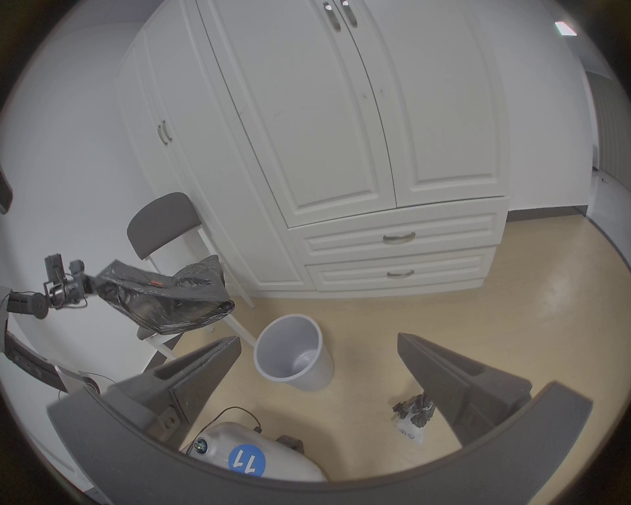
pixel (208, 205) depth (from camera) = 27.0 in
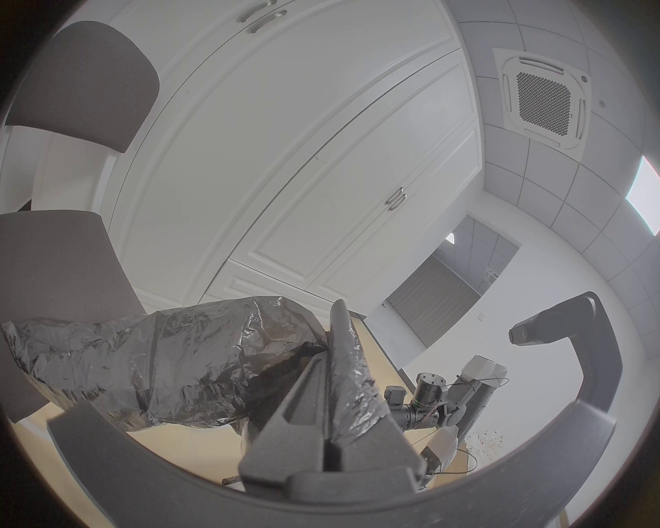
pixel (205, 168) depth (from camera) = 14.8 in
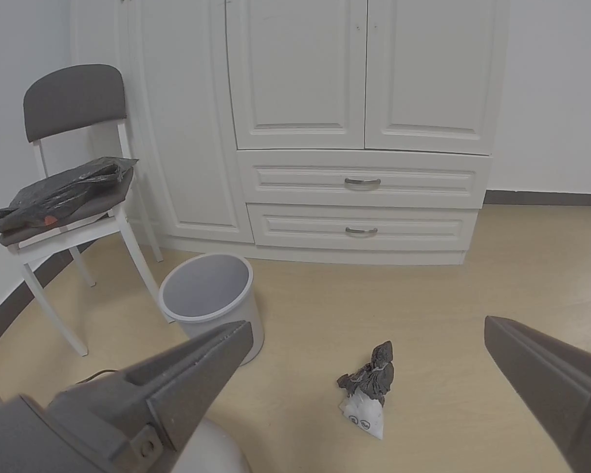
pixel (522, 141) depth (from camera) = 35.6 in
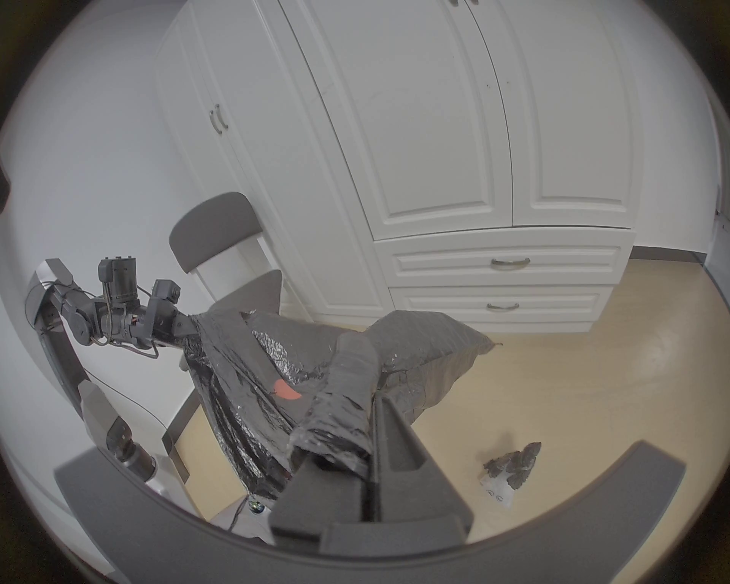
pixel (229, 245) depth (from camera) = 26.0 in
